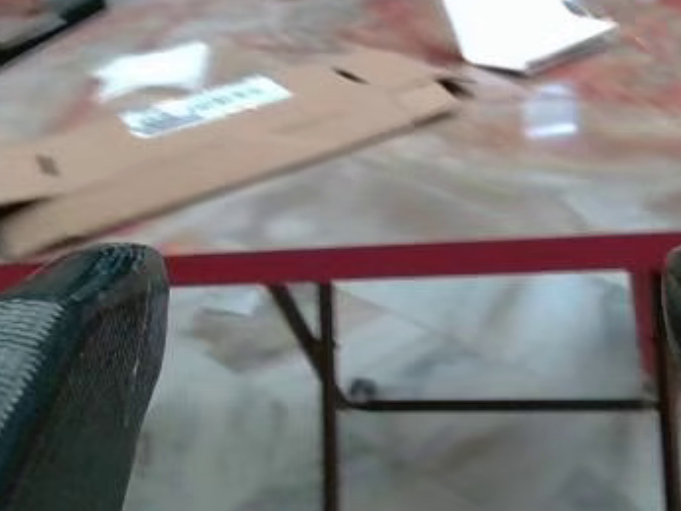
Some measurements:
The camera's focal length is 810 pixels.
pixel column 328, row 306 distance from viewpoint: 35.8 inches
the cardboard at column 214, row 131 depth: 18.8 inches
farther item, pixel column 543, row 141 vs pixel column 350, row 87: pixel column 350, row 87
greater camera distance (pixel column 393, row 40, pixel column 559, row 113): pixel column 393, row 40
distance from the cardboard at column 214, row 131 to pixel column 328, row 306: 18.0 inches
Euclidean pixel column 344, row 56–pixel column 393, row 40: 3.2 inches
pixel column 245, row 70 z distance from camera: 24.5 inches
